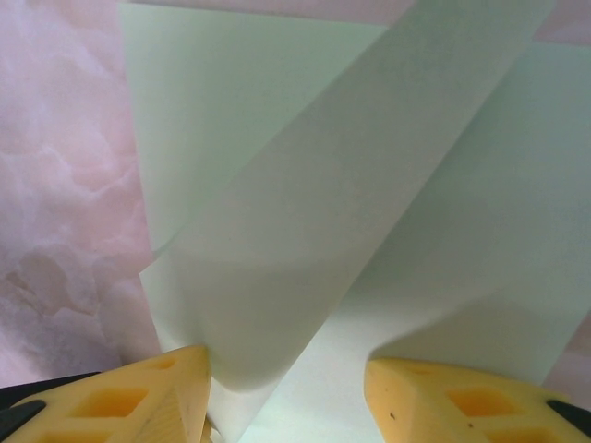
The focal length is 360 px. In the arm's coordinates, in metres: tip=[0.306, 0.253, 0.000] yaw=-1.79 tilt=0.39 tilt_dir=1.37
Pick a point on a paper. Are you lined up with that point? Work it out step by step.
Paper: pixel (476, 281)
Spot straight below the gripper: (298, 362)
Gap right in the picture: about 0.035 m
Gap up in the picture: about 0.037 m
Picture right, in the arm's axes = (cos(yaw), sin(yaw)) = (cos(-1.79), sin(-1.79)) = (-0.217, -0.976)
Picture up, in the arm's axes = (-sin(yaw), cos(yaw)) = (0.976, -0.217)
Move = gap right * picture right + gap up * picture up = 0.035 * (-0.217, -0.976) + 0.037 * (0.976, -0.217) = (0.029, -0.042) m
Target = tip + move = (0.306, 0.253) + (0.029, -0.042) = (0.335, 0.211) m
Length of the move = sqrt(0.029^2 + (-0.042)^2) = 0.051 m
Lined up (within 0.02 m)? 0.051 >= 0.02, so no
